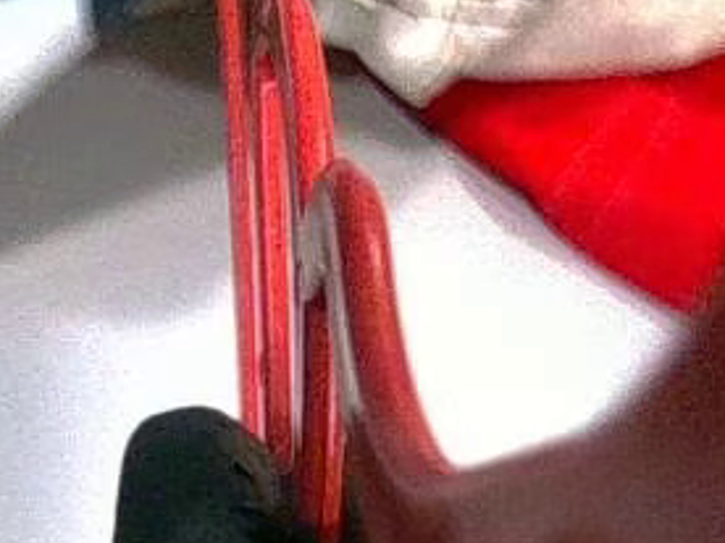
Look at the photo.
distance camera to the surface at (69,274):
24.9 cm
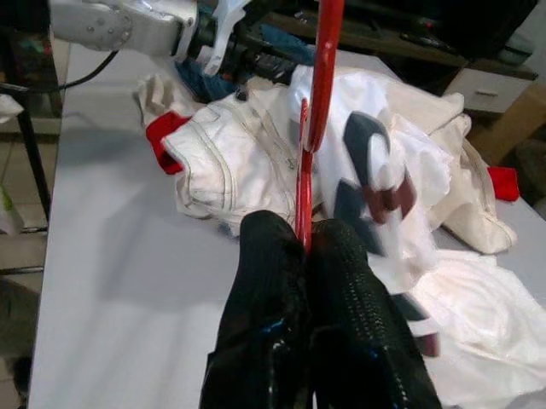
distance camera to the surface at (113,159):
37.1 cm
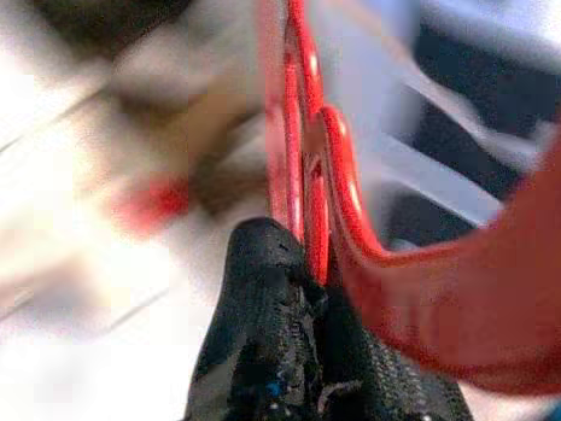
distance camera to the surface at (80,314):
43.5 cm
